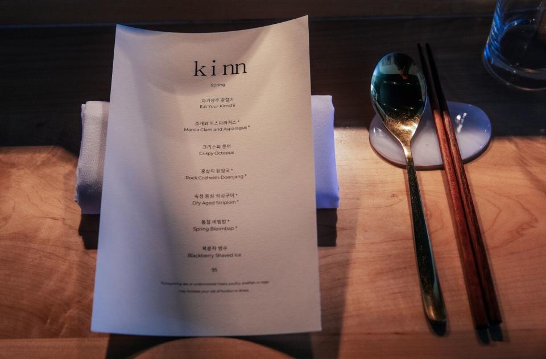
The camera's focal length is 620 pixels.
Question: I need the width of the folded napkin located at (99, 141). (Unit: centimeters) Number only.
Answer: 7.7

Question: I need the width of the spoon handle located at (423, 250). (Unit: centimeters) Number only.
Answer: 1.0

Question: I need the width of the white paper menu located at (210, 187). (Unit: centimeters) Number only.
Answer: 14.3

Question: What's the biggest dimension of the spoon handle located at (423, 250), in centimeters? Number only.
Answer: 11.9

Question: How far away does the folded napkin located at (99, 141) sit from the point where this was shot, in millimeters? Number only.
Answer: 442

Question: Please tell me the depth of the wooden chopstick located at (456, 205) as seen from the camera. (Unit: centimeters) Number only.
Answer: 43.1

